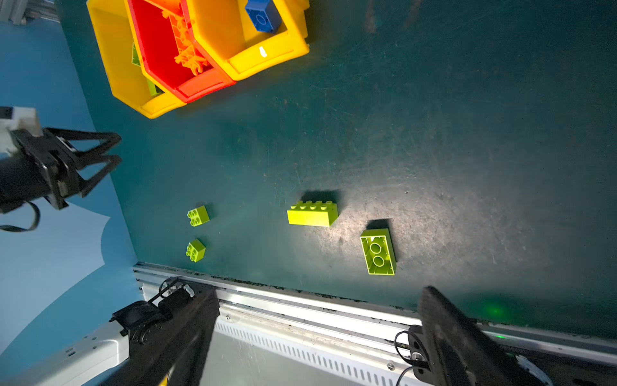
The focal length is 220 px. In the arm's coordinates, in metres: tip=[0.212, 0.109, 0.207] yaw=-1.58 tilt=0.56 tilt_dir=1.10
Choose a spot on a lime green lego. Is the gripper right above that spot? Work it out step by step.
Lime green lego: at (376, 237)
Where the gripper would land: (387, 187)
Offset right in the picture ≈ -0.006 m
Offset up in the picture ≈ -0.057 m
Picture right, in the arm's axes = (cos(yaw), sin(yaw)) = (cos(-1.58), sin(-1.58)) = (-0.009, -1.000)
Picture up, in the arm's axes = (-sin(yaw), cos(yaw)) = (1.000, -0.009)
Move = offset right · picture right + offset up · picture up = -0.006 · (-0.009, -1.000) + (-0.057) · (1.000, -0.009) = (-0.057, 0.007) m
New position = tip + move = (0.212, 0.109) + (-0.057, 0.007) = (0.155, 0.116) m
Length of the move = √((-0.057)² + 0.007²) = 0.057 m
Lined up (within 0.02 m)? 0.057 ≥ 0.02, so no
